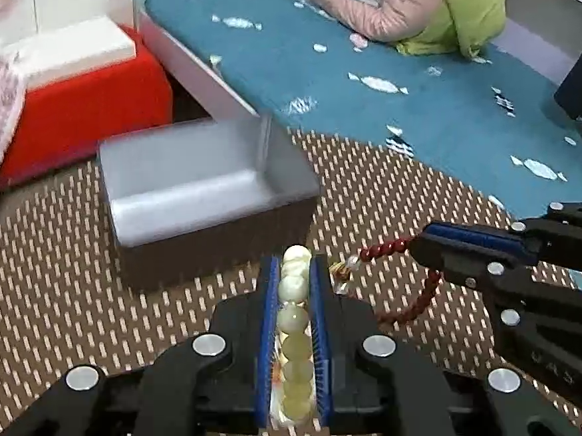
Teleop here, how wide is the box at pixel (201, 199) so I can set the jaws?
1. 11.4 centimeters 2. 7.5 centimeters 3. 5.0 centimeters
1

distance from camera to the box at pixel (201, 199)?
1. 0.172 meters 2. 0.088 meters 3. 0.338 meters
3

